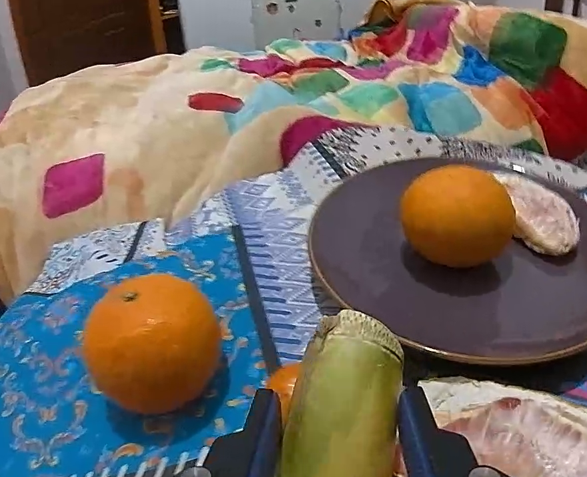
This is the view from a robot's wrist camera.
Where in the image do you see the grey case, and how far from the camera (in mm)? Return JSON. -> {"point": null, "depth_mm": null}
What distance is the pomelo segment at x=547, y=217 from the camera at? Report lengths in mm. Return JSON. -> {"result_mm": 219}
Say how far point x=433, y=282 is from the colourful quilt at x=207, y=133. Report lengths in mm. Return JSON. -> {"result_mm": 376}
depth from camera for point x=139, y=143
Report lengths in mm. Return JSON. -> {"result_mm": 484}
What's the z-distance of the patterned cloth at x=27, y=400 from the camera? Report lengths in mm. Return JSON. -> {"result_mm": 187}
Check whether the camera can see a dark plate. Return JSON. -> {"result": true}
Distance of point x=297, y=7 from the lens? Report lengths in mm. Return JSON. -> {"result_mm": 1482}
